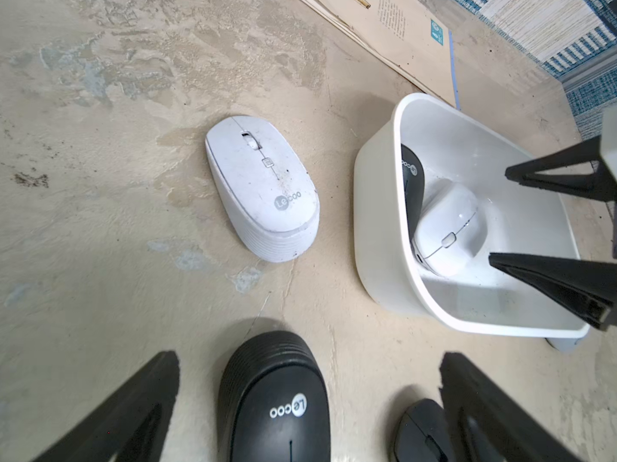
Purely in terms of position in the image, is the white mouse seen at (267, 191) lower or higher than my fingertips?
higher
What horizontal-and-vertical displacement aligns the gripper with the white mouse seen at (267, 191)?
left 1.1 in; up 0.6 in
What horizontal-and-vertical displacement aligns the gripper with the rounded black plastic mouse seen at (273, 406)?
left 0.8 in; down 2.2 in
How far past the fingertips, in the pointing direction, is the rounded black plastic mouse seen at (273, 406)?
0.8 in
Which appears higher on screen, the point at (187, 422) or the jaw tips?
the jaw tips
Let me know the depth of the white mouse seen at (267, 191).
6.9 in
